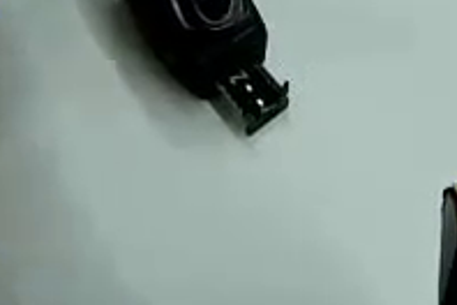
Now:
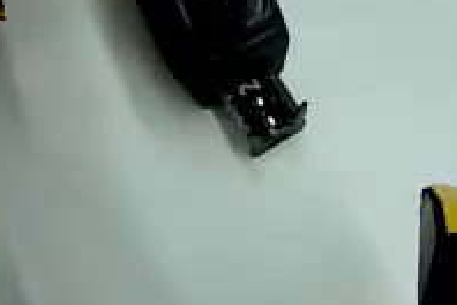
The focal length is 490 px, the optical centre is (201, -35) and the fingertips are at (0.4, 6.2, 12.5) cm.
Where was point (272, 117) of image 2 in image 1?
[261, 99]
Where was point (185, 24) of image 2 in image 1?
[184, 28]
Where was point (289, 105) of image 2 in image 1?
[273, 87]
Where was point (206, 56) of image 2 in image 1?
[199, 57]
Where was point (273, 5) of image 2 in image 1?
[251, 7]
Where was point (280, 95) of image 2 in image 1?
[265, 80]
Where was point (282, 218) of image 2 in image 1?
[274, 190]
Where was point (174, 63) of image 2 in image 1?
[171, 66]
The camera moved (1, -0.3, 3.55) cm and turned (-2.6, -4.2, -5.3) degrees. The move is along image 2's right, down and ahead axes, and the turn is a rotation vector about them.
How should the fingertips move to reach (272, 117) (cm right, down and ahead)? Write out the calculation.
Match in image 1: (261, 99)
Lens distortion: small
Without the rotation = (261, 99) rotated by (2.6, 4.2, 5.3) degrees = (285, 83)
Disparity in y = 83 − 117 = -34 px
Pixels from centre = 83 − (-35) = 118 px
Depth = (focal length × move down − pixels from centre × move ahead) / disparity = (490 × (-0.3) − 118 × 3.55) / (-34) = (-147 − 418.9) / (-34) = -565.9 / (-34) = 16.6 cm
Right of the camera ≈ 2.5 cm
Down from the camera ≈ 5.4 cm
From the fingertips = (right, down, depth) − fingertips = (2.5, 5.4, 16.6) − (0.4, 6.2, 12.5) = (2.1, -0.8, 4.1) cm
Would the fingertips close on that exact spot? no
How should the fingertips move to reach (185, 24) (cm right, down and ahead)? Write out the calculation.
Match in image 1: (184, 28)
Lens distortion: small
Without the rotation = (184, 28) rotated by (2.6, 4.2, 5.3) degrees = (215, 5)
Disparity in x = 215 − 185 = 30 px
Pixels from centre = 215 − 201 = 14 px
Depth = (focal length × move right − pixels from centre × move ahead) / disparity = (490 × 1 − 14 × 3.55) / 30 = (490 − 49.7) / 30 = 440.3 / 30 = 14.7 cm
Right of the camera = (x − centre x) × depth / focal length = (185 − 201) × 14.7 / 490 = -0.5 cm
Down from the camera = (y − centre y) × depth / focal length = (24 − (-35)) × 14.7 / 490 = 1.8 cm
From the fingertips = (right, down, depth) − fingertips = (-0.5, 1.8, 14.7) − (0.4, 6.2, 12.5) = (-0.9, -4.4, 2.2) cm
Would the fingertips close on that exact spot? no
